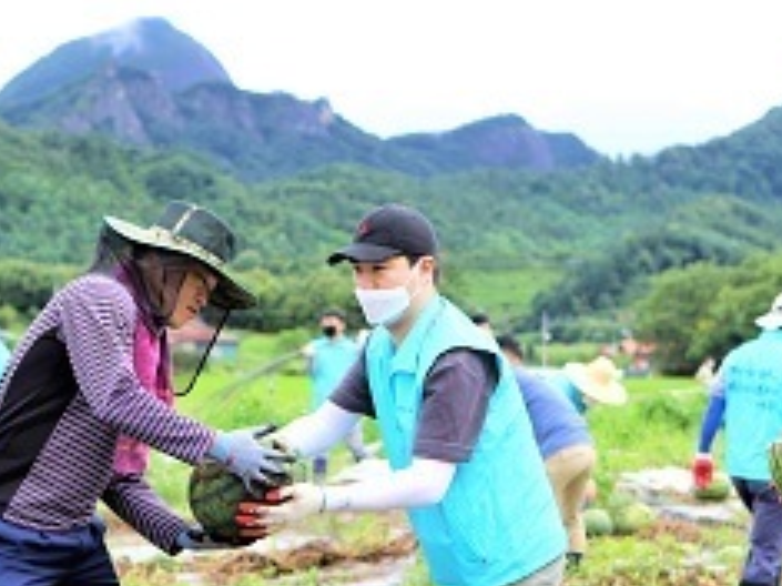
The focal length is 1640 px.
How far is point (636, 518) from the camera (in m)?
12.031
